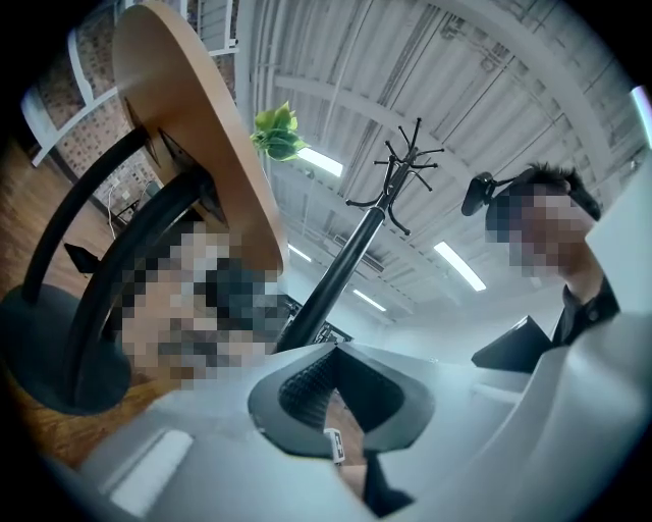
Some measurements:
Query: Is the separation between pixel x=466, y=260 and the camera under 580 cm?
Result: yes
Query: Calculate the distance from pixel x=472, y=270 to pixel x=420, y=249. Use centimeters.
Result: Close to 121.5 cm.
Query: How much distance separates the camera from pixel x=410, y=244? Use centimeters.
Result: The camera is 296.5 cm from pixel x=410, y=244.
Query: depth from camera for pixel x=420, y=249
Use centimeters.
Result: It's 292.6 cm away.
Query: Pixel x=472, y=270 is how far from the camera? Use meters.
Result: Close to 1.818 m.
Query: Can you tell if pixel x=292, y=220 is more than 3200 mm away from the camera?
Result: yes
